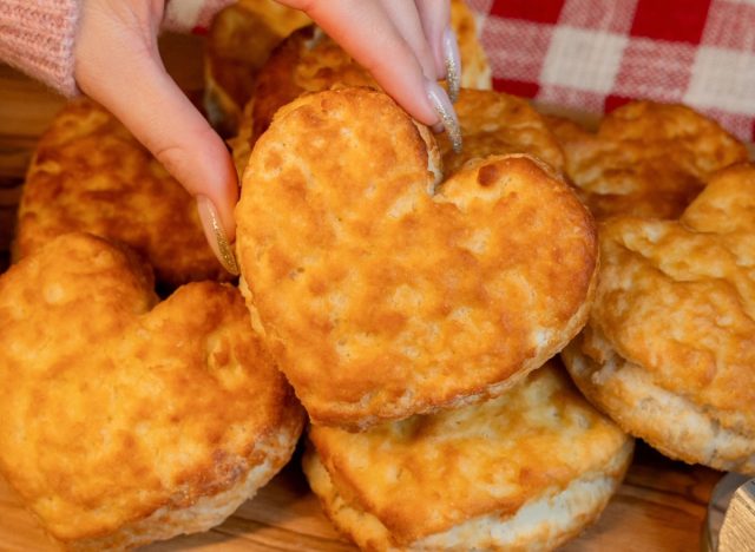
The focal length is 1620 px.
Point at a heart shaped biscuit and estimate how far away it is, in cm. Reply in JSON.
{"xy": [402, 262], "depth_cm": 34.8}
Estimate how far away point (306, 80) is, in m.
0.44
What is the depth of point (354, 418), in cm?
35.0
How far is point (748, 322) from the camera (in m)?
0.37
